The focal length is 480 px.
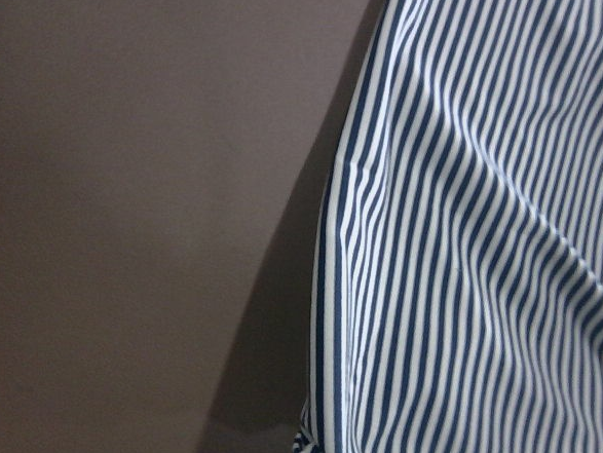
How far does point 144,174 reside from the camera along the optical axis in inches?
6.97

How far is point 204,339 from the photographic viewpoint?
0.182 metres

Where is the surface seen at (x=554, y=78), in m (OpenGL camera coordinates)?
(0.139, 0.081, -0.262)

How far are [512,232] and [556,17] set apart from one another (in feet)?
0.410

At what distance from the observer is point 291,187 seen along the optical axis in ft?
0.644

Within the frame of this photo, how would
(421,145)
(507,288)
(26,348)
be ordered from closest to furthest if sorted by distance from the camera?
(26,348) < (421,145) < (507,288)

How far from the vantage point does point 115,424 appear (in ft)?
0.559

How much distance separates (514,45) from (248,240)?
179mm

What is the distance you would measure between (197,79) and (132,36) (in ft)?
0.091

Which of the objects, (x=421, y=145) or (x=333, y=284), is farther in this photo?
(x=421, y=145)

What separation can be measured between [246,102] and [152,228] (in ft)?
0.203

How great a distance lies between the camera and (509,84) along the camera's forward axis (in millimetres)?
251

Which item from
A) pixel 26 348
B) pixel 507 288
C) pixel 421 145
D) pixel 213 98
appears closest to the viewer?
pixel 26 348

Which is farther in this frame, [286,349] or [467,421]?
[467,421]

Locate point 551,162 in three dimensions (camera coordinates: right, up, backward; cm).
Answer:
(13.6, 3.5, -26.0)

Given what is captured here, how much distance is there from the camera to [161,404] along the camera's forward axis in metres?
0.176

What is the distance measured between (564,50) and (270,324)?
0.221 m

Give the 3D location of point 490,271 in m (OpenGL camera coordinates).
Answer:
(0.095, -0.023, -0.239)

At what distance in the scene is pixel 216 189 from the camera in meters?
0.186

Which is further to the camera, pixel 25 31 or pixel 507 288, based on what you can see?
pixel 507 288

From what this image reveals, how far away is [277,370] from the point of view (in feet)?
0.626

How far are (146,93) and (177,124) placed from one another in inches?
0.61

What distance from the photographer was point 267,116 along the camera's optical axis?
7.64 inches
